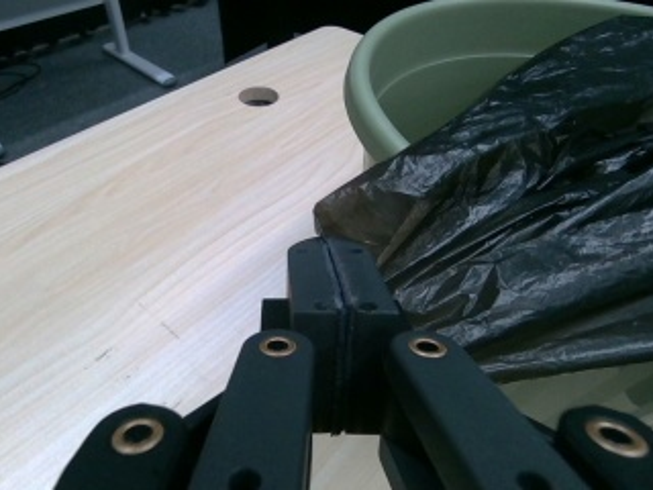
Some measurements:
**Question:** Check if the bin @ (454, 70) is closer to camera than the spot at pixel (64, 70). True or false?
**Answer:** True

